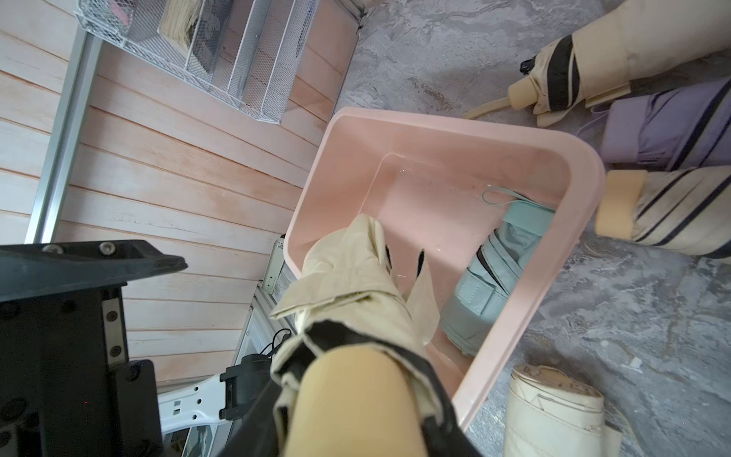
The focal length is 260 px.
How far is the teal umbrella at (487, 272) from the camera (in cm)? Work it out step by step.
Actual size ~ 16.3 cm
Edges: (455, 344), (522, 195)
Apparent size = sqrt((522 - 455)**2 + (344 - 195)**2) = 163 px
Depth = focal length * actual size / apparent size = 260 * 16.3 / 163 = 26.0 cm
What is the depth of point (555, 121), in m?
0.274
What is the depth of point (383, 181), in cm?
42.4
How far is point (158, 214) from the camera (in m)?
0.545
